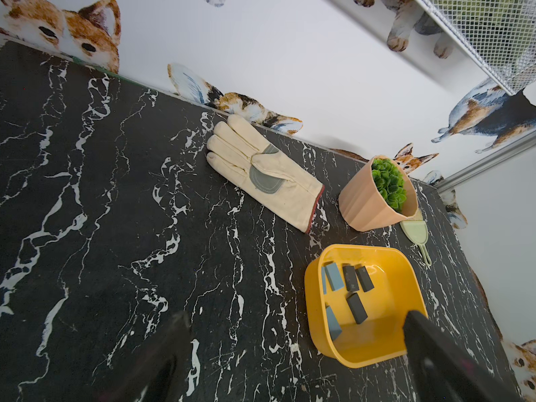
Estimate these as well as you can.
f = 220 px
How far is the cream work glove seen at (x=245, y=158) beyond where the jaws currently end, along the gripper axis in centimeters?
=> roughly 35.1 cm
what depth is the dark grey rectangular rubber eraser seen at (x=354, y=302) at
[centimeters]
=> roughly 41.5 cm
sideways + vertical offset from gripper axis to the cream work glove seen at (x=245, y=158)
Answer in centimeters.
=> left 10.4 cm / down 4.5 cm
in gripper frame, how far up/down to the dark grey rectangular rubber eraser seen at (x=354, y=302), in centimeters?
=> down 26.3 cm
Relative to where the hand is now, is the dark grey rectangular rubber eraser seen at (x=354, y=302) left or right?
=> right
